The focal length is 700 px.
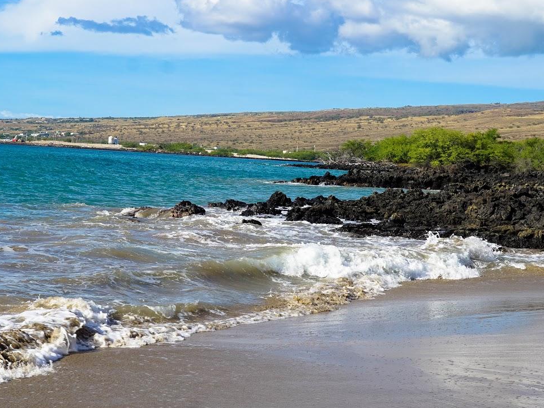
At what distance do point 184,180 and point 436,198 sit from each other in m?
27.0

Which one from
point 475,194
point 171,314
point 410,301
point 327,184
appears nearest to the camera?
point 171,314

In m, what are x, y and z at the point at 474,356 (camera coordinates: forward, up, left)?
(8.53, -1.85, -2.47)

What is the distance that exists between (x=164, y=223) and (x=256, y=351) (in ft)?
51.3

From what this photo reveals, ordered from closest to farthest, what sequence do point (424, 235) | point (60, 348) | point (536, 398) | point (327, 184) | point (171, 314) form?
point (536, 398), point (60, 348), point (171, 314), point (424, 235), point (327, 184)

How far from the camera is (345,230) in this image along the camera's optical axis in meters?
24.6

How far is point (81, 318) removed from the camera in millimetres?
9353

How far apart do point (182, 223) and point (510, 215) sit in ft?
39.8

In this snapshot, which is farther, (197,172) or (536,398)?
(197,172)

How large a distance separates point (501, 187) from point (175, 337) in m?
35.5

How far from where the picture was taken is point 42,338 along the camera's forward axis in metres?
8.38

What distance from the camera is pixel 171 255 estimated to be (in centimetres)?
1661

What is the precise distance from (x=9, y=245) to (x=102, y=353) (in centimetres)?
895

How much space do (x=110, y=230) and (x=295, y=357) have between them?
13.5 meters

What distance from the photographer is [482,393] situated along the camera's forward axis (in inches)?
274

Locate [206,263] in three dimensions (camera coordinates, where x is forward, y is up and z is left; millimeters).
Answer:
(14875, -1274, 1395)

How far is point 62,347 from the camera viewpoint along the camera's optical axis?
831 cm

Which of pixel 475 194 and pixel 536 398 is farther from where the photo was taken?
pixel 475 194

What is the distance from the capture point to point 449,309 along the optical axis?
11.9 metres

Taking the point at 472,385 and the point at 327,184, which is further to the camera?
the point at 327,184

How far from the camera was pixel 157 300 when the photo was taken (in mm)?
11524

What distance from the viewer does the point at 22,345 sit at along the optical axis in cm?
807

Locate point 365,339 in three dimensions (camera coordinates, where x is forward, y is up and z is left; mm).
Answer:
(9413, -1823, -1262)
